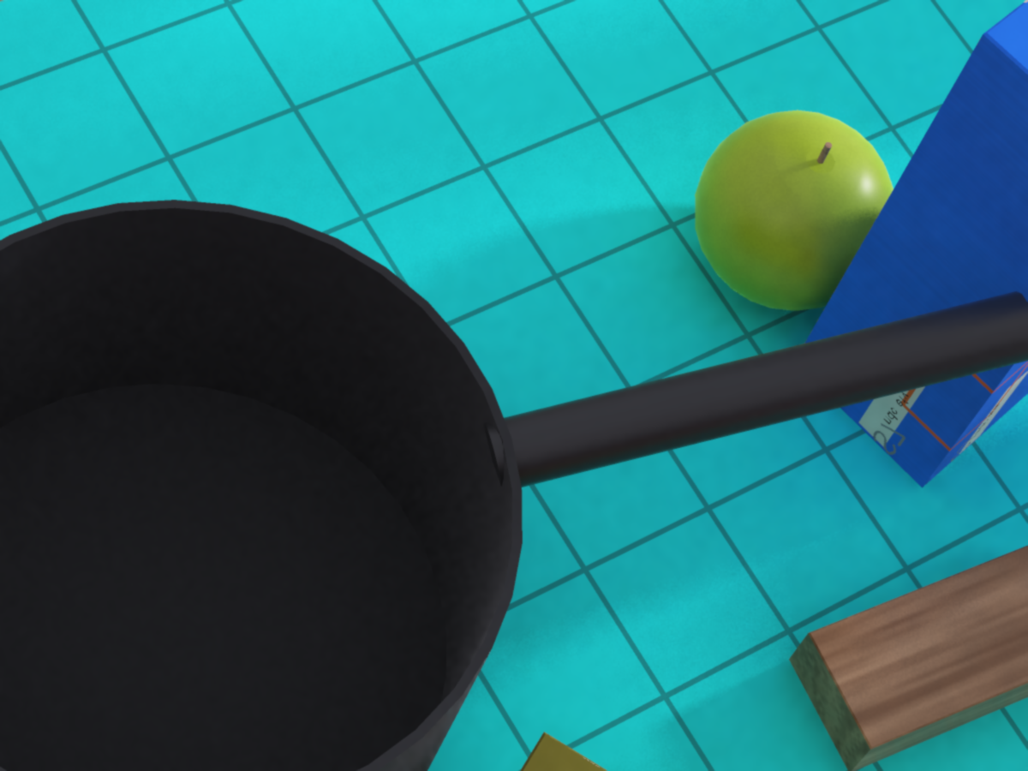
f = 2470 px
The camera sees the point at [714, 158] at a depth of 35.2 in.
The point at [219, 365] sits 33.3 in from the camera.
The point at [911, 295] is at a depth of 32.8 in.
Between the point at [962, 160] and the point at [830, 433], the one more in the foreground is the point at [962, 160].
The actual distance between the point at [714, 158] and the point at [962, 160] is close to 5.5 in.
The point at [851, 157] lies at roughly 34.6 in from the camera.
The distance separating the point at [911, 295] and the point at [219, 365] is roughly 9.3 in.
